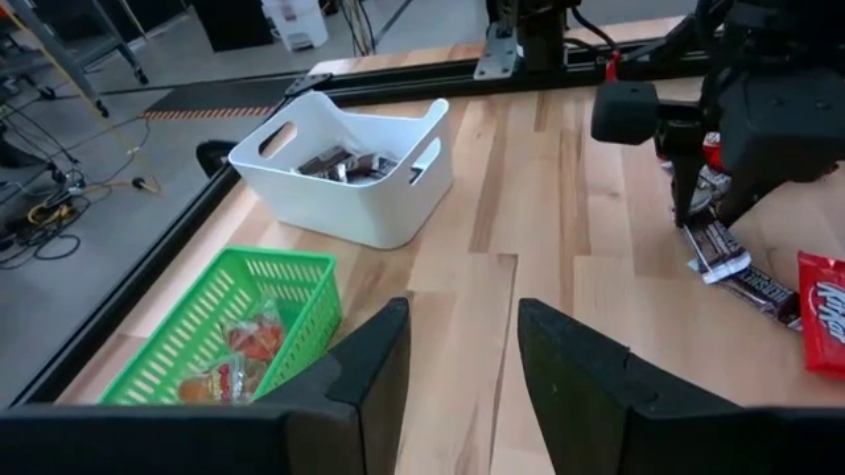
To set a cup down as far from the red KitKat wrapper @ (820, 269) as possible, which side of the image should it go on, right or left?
left
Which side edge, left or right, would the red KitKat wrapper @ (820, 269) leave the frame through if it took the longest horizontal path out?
left
